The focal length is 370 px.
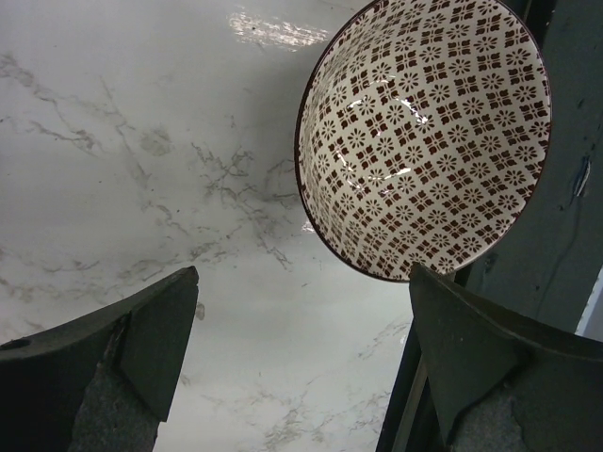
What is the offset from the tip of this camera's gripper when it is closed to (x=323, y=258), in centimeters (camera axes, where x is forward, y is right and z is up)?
(6.7, 1.1, 0.0)

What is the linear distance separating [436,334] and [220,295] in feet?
0.416

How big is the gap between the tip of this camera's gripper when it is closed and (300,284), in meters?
0.070

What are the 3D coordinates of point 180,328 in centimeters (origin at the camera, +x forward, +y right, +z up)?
(12.8, -4.4, -3.5)

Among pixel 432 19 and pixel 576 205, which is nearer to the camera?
pixel 432 19

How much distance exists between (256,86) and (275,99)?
0.011 meters

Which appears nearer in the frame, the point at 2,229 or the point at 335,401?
the point at 2,229

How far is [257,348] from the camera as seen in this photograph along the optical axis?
0.731ft

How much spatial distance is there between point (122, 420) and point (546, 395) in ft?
0.300

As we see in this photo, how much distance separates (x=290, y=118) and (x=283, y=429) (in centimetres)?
20.1

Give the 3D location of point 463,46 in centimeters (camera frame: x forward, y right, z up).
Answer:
(15.8, 6.7, 7.8)

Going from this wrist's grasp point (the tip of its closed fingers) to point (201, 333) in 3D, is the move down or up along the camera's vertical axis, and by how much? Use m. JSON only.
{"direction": "down", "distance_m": 0.042}

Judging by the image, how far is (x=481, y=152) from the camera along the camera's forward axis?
183mm

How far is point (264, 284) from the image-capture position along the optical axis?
0.694ft

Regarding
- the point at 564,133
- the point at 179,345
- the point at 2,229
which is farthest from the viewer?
the point at 564,133

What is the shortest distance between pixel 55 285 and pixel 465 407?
189 mm

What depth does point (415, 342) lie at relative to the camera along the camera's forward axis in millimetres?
260

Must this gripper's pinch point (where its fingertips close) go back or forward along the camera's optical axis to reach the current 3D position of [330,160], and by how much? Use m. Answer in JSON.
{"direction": "forward", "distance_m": 0.037}

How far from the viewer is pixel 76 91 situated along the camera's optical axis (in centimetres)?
16.0

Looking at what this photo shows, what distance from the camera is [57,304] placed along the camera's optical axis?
0.185 meters

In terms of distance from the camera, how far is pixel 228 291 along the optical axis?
8.15 inches

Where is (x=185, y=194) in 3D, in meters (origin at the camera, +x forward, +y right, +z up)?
(0.186, -0.061, 0.017)

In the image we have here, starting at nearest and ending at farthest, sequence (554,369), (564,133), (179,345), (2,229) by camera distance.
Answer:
(554,369)
(179,345)
(2,229)
(564,133)

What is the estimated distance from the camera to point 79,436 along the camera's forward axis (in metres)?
0.074

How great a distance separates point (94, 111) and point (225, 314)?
4.82 inches

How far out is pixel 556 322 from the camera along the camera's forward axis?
0.280 meters

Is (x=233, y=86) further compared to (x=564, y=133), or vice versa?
(x=564, y=133)
